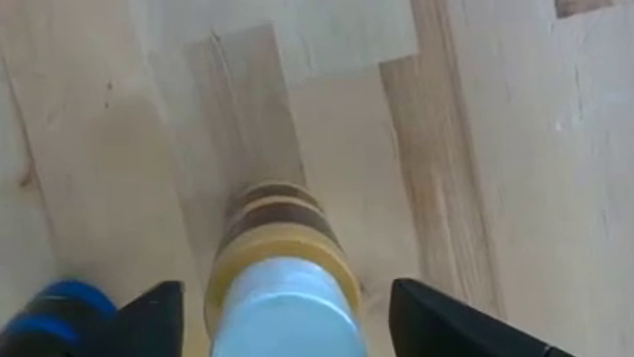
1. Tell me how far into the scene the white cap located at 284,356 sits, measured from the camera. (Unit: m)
Around 0.089 m
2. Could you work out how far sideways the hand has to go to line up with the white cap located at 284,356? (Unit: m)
0.004 m left
